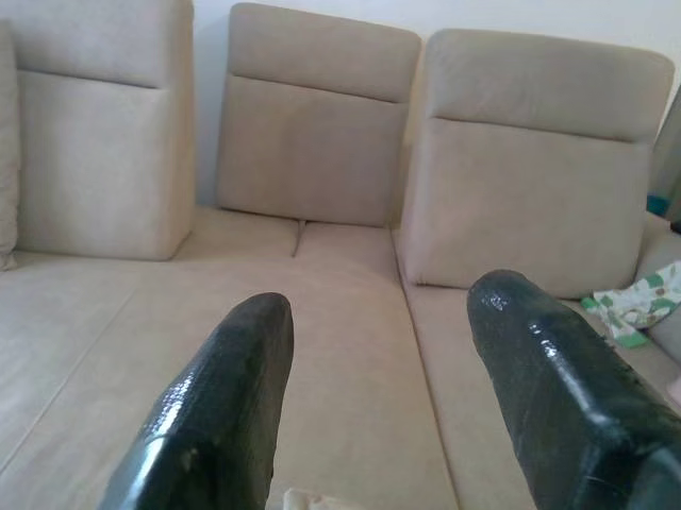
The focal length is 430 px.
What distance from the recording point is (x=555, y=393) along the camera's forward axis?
0.208 feet

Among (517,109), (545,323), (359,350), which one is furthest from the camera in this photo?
(517,109)

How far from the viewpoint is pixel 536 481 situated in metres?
0.069

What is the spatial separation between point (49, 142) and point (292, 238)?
582 mm

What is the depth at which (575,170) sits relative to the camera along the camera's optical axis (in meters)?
0.964

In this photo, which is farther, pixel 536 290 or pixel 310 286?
pixel 310 286

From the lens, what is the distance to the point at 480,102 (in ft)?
3.065

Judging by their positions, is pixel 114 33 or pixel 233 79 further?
pixel 233 79

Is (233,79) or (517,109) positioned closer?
(517,109)

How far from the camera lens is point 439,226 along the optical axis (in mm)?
959

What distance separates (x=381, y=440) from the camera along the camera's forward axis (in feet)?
1.991

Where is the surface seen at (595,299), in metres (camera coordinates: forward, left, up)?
(0.974, -0.586, -0.090)

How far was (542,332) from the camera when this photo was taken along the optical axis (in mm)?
71

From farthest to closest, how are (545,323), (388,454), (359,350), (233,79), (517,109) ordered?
(233,79)
(517,109)
(359,350)
(388,454)
(545,323)

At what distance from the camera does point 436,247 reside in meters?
0.966

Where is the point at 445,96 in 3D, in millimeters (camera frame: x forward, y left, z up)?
(932, -231, 360)

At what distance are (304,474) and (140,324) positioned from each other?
0.406 meters

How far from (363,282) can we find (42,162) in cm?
72.4

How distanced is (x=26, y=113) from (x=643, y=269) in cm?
139.6

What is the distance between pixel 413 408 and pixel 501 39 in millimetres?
792

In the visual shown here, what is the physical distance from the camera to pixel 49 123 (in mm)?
869

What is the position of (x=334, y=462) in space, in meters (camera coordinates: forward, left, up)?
(0.560, 0.007, -0.267)

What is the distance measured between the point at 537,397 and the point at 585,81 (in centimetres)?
108.5
